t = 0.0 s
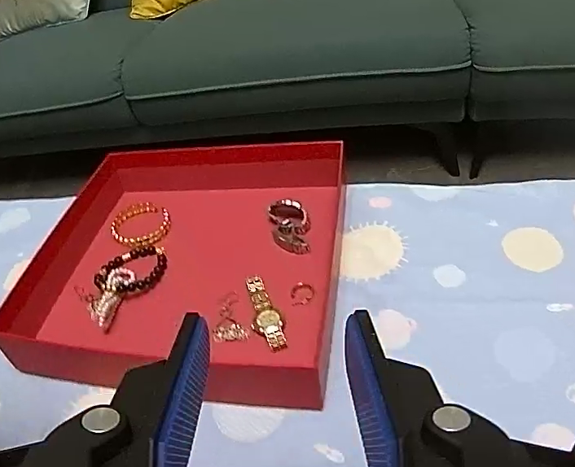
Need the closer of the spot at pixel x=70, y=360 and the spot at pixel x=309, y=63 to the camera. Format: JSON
{"answer": "spot at pixel x=70, y=360"}
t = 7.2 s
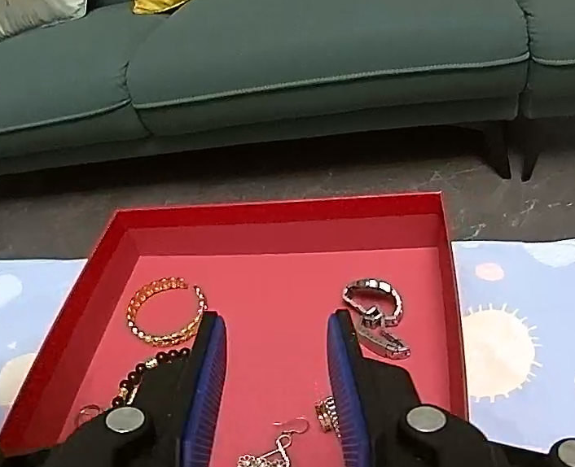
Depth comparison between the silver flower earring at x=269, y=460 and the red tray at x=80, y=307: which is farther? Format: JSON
{"answer": "red tray"}
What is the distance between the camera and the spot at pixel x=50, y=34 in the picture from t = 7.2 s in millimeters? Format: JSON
{"answer_mm": 1050}
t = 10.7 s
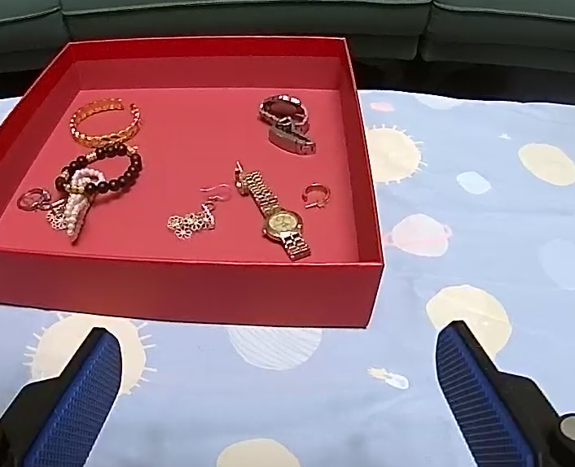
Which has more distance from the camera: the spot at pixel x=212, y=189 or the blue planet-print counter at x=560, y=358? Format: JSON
{"answer": "spot at pixel x=212, y=189"}
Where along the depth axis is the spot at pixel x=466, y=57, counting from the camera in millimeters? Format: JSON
{"answer_mm": 916}
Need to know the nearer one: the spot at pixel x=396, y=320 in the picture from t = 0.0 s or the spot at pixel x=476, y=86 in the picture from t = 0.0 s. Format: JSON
{"answer": "spot at pixel x=396, y=320 in the picture from t = 0.0 s"}
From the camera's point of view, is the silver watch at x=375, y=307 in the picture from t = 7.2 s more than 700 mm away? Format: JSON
{"answer": false}
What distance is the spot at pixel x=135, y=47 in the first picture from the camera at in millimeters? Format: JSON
{"answer_mm": 1006}
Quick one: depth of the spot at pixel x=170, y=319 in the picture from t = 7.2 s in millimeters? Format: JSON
{"answer_mm": 340}
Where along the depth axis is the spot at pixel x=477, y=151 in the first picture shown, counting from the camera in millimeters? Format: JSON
{"answer_mm": 1058}
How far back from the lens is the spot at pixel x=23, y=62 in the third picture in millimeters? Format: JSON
{"answer_mm": 909}
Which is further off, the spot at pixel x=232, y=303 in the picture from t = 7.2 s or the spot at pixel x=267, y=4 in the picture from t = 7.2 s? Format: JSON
{"answer": "spot at pixel x=267, y=4 in the picture from t = 7.2 s"}
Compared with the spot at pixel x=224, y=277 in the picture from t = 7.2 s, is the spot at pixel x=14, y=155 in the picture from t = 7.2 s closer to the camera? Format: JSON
{"answer": false}
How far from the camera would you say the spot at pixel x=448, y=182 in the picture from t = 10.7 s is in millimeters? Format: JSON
{"answer_mm": 327}
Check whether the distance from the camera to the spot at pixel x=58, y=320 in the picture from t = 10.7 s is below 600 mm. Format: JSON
{"answer": true}
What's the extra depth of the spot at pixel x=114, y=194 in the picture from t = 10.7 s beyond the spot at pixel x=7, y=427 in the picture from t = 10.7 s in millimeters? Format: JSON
{"answer_mm": 245}
